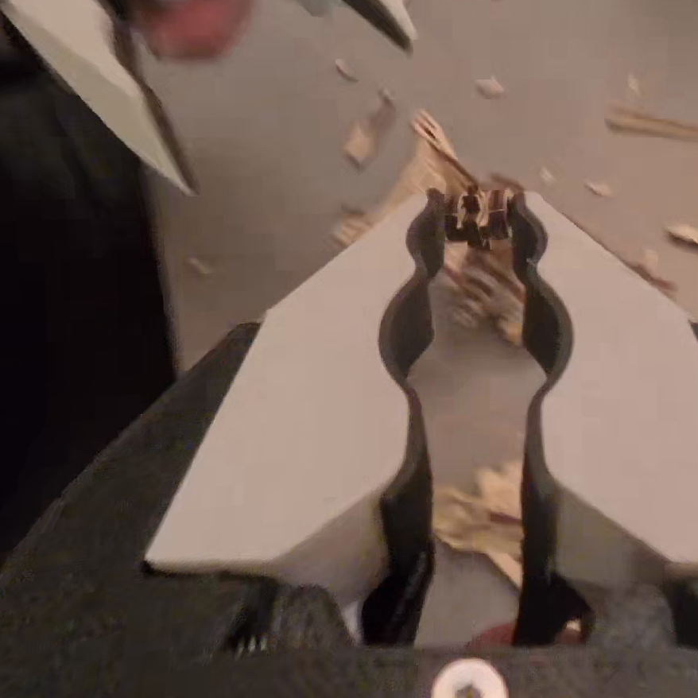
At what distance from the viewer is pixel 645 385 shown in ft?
0.258

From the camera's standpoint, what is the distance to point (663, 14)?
319 mm

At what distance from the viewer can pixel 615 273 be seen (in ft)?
0.318

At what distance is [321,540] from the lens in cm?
7.0

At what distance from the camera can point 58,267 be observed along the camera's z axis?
1.047 ft

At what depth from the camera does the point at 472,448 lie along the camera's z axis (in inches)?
8.82

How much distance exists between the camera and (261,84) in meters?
0.370

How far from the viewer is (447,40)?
0.353 meters
